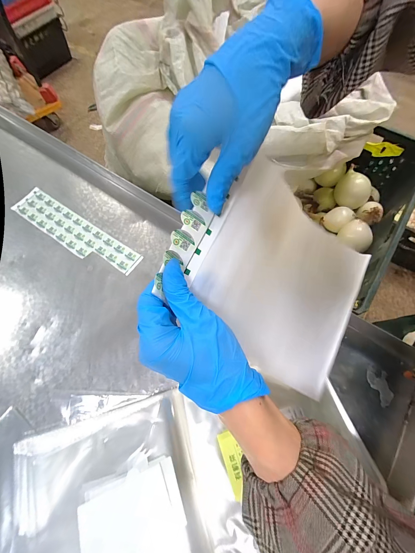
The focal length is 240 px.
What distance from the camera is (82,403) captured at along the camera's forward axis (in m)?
0.322

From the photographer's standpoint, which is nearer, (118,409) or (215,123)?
(215,123)

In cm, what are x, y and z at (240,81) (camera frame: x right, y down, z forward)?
(2.3, -13.5, 16.5)

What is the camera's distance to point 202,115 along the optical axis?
17.2 centimetres

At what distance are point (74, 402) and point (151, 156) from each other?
0.579m

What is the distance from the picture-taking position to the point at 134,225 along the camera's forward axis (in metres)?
0.452

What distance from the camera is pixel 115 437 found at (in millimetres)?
295

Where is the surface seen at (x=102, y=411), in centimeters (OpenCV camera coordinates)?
(-13.9, 17.8, 31.4)

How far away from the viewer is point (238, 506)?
0.270m

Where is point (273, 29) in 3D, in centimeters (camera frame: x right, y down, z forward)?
(4.4, -16.6, 16.0)

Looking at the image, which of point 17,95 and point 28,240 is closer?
point 28,240

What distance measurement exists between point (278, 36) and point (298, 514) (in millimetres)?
314

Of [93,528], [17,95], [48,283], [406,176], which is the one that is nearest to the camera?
[93,528]

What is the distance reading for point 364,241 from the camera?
719mm

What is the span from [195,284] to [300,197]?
800mm

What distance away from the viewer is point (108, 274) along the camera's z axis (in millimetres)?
412

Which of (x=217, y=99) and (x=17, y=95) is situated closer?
(x=217, y=99)

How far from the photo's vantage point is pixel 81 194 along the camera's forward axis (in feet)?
1.598

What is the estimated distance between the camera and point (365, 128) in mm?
616

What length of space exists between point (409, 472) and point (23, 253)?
2.147 ft

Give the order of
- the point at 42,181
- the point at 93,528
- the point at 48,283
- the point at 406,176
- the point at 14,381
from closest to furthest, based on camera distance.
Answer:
the point at 93,528, the point at 14,381, the point at 48,283, the point at 42,181, the point at 406,176

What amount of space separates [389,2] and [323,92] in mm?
57

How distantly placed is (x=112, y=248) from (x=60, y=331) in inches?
6.33
